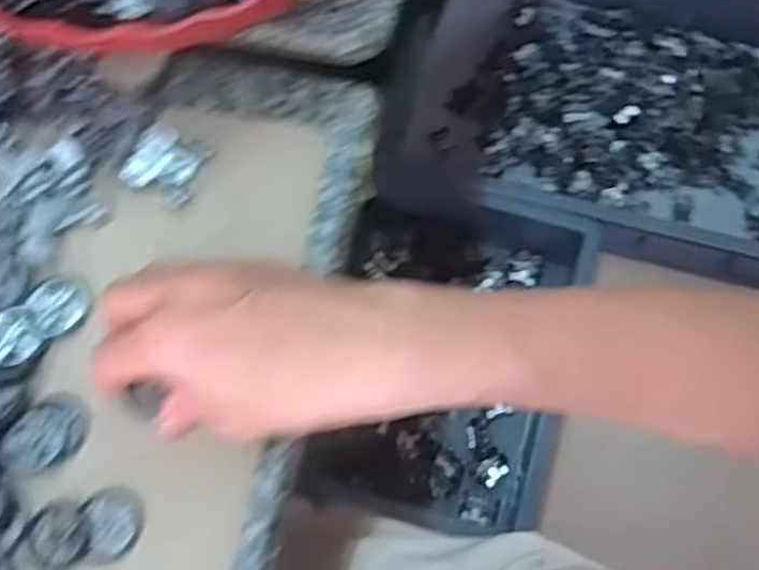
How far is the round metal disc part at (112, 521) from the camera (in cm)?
34.3
